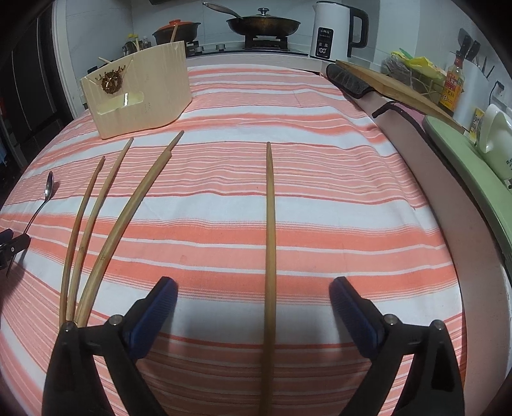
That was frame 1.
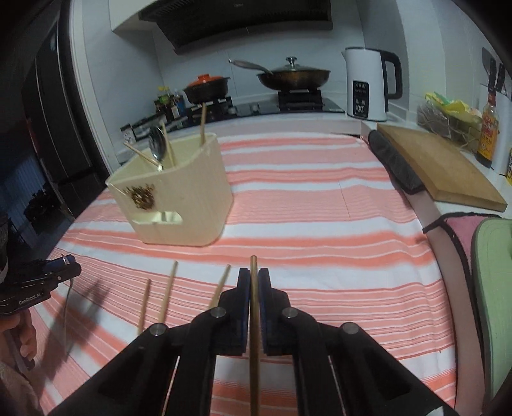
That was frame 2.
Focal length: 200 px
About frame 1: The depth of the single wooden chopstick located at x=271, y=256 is 122 millimeters.
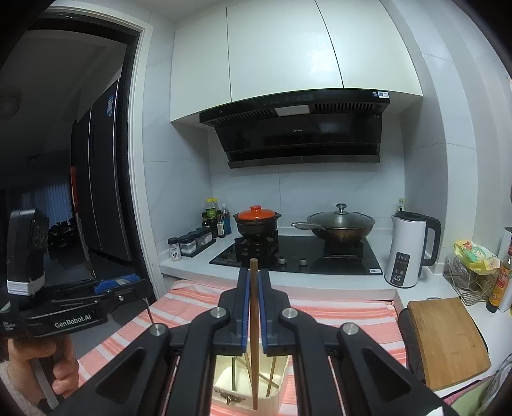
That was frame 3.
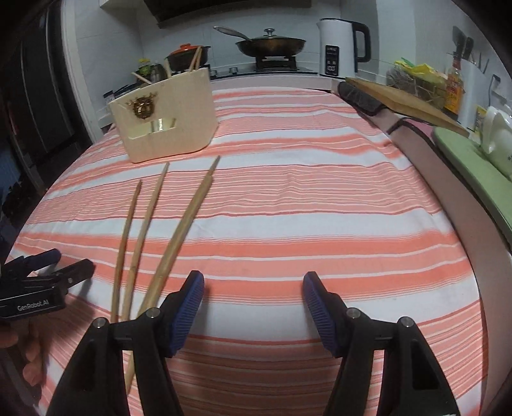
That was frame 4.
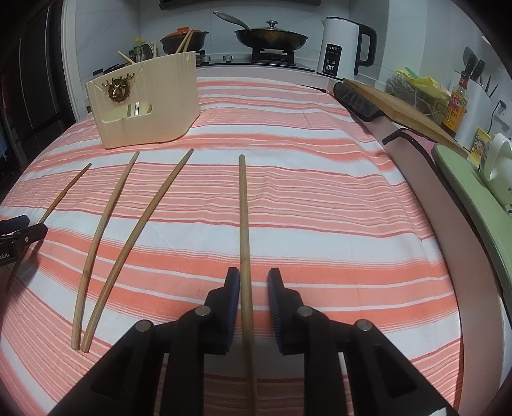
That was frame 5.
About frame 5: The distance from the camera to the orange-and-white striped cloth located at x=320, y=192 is 177 millimeters.
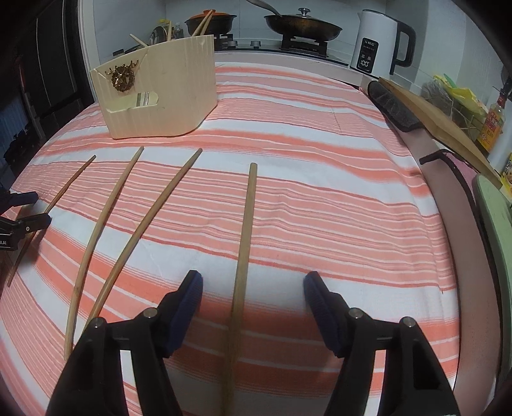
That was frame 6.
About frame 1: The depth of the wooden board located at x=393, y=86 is 195 millimeters.
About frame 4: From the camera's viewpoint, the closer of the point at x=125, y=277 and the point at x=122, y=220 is the point at x=125, y=277.
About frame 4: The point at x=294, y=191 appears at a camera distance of 194 millimeters.
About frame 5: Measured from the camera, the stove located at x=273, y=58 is 620 millimeters away.
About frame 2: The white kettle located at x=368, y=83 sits 387 millimeters from the camera.
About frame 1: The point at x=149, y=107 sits 211 millimeters from the camera.
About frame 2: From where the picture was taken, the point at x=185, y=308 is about 203 millimeters away.
